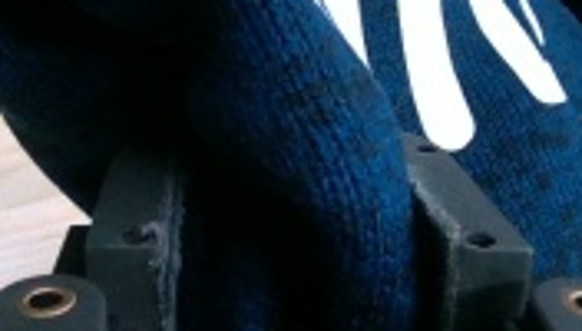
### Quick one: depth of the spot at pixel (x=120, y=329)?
The spot at pixel (x=120, y=329) sits about 2.9 in away.

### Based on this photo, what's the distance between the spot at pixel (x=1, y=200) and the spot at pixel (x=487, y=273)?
That's roughly 12.0 in.

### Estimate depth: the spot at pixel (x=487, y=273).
The spot at pixel (x=487, y=273) sits about 3.0 in away.

